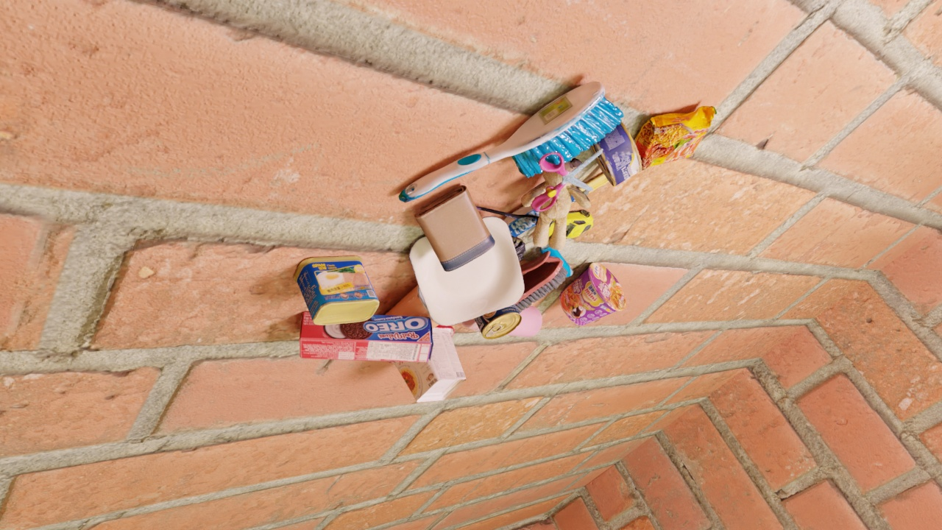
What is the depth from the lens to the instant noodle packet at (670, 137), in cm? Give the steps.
Edges: (635, 138), (714, 116)
Physical span parallel to the image plane ≈ 13.2 cm
Span in pixels = sqrt((714 - 635)^2 + (138 - 116)^2) = 82 px
Focal length ≈ 680 px
Depth = focal length * physical span / span in pixels = 680 * 13.2 / 82 = 109.5 cm
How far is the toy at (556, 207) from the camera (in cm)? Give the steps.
Edges: (549, 153), (561, 249)
Physical span parallel to the image plane ≈ 14.8 cm
Span in pixels = sqrt((561 - 549)^2 + (249 - 153)^2) = 97 px
Depth = focal length * physical span / span in pixels = 680 * 14.8 / 97 = 103.8 cm
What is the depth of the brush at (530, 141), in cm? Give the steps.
Edges: (402, 201), (601, 83)
Physical span parallel to the image plane ≈ 31.7 cm
Span in pixels = sqrt((601 - 402)^2 + (201 - 83)^2) = 231 px
Depth = focal length * physical span / span in pixels = 680 * 31.7 / 231 = 93.3 cm
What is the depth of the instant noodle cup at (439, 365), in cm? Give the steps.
Edges: (402, 377), (453, 330)
Physical span parallel to the image plane ≈ 12.9 cm
Span in pixels = sqrt((453 - 402)^2 + (377 - 330)^2) = 69 px
Depth = focal length * physical span / span in pixels = 680 * 12.9 / 69 = 127.1 cm
